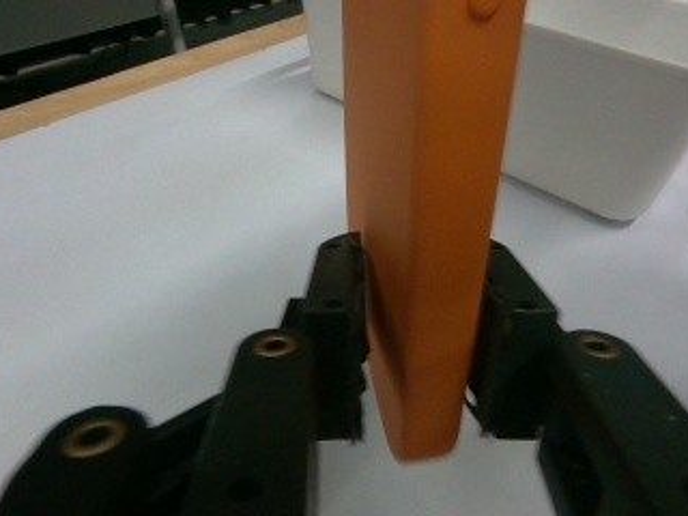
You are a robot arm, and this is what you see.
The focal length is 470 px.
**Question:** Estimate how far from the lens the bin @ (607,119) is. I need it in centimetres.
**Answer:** Approximately 22.7 centimetres.

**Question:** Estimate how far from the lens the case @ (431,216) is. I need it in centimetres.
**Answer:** Approximately 6.7 centimetres.

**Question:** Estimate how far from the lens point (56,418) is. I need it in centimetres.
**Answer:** Approximately 19.0 centimetres.

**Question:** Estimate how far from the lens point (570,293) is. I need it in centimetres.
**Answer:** Approximately 22.9 centimetres.

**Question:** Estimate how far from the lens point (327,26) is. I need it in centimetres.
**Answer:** Approximately 32.8 centimetres.

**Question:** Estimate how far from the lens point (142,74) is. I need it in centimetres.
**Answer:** Approximately 46.1 centimetres.

